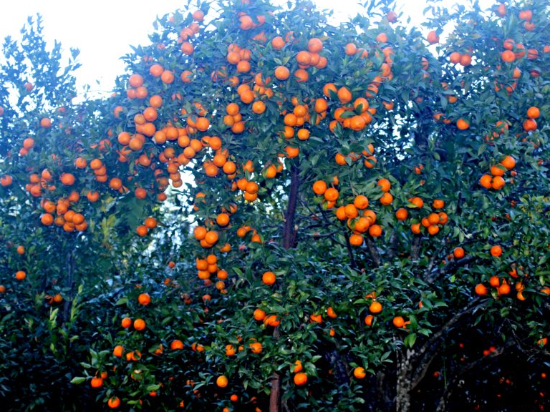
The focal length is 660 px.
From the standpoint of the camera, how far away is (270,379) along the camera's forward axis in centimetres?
463

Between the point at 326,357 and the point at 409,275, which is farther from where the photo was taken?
the point at 326,357

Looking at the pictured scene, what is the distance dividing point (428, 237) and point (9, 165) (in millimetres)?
3457

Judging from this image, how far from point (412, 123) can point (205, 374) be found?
2.45 meters

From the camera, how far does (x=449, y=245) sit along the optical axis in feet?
19.3

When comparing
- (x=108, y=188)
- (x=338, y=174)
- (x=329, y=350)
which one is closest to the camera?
(x=338, y=174)

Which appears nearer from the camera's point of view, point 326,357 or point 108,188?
point 108,188

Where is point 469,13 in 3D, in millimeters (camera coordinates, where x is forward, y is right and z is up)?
(5245, 1554, 1537)

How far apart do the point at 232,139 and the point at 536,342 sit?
9.98 ft

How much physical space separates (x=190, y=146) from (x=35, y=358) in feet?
7.44

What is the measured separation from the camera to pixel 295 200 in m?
4.81

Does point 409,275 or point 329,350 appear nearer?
point 409,275

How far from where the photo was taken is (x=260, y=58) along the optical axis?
4.25m

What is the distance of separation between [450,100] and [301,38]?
1338 mm

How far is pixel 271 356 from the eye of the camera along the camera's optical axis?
4.20 meters

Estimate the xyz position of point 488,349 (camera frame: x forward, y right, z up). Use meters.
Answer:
(7.08, 2.31, -1.55)

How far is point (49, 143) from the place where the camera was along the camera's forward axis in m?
4.97

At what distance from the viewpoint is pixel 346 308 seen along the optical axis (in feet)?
14.1

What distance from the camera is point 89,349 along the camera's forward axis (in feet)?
17.0

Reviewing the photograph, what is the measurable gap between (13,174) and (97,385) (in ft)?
5.90

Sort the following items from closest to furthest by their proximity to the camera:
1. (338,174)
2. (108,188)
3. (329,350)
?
1. (338,174)
2. (108,188)
3. (329,350)

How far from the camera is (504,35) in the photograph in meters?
4.91

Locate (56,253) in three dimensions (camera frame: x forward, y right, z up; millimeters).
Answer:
(5634, -1848, -404)
